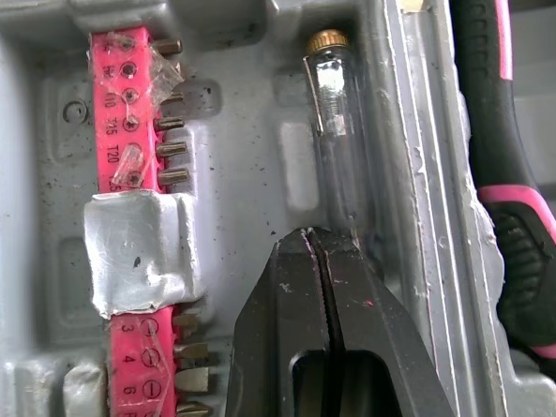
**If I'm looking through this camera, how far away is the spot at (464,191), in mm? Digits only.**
90

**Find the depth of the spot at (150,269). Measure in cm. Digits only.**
9.7

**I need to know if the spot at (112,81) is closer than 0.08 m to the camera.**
no

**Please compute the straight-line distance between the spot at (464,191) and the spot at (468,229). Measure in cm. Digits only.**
0.9

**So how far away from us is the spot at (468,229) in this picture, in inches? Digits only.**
3.5

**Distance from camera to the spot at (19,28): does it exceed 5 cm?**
yes

